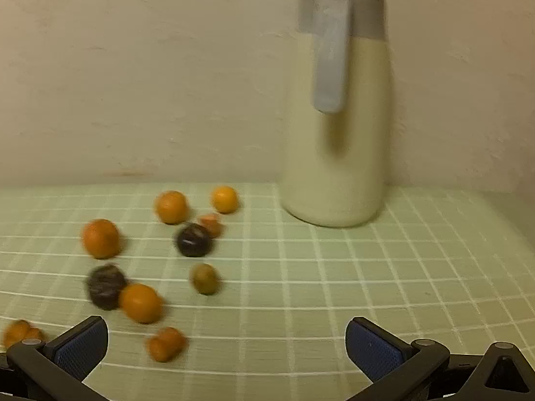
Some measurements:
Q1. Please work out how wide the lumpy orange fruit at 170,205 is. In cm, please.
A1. Approx. 3.8cm

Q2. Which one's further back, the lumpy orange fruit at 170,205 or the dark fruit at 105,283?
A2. The lumpy orange fruit

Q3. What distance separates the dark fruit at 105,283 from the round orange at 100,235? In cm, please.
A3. Approx. 7.0cm

